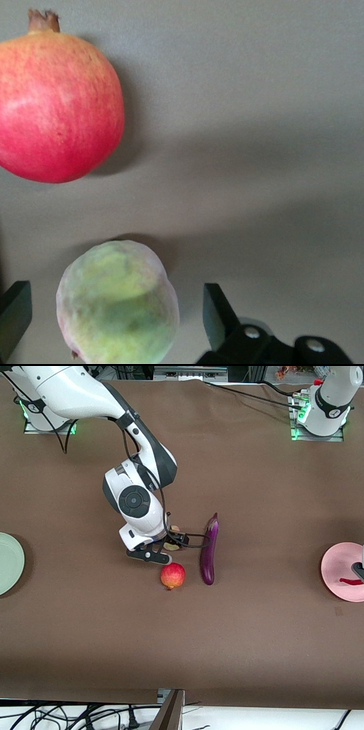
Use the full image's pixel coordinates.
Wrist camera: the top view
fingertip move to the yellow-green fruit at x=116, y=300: 0.1 cm left; 0.1 cm down; 0.9 cm back.
